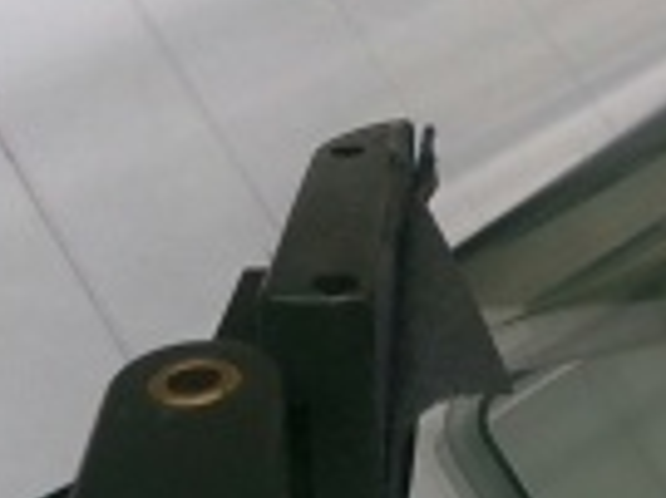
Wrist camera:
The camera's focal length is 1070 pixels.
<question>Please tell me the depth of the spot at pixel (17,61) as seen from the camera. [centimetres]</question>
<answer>18.3 centimetres from the camera.</answer>
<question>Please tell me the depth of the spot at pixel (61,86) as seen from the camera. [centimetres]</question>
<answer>18.2 centimetres from the camera.</answer>
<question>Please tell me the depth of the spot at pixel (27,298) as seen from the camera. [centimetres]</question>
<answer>17.3 centimetres from the camera.</answer>
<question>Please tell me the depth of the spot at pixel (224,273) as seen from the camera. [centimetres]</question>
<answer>17.6 centimetres from the camera.</answer>
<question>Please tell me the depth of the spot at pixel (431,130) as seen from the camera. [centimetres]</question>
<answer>18.2 centimetres from the camera.</answer>
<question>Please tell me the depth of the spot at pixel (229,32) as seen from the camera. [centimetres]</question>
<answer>18.7 centimetres from the camera.</answer>
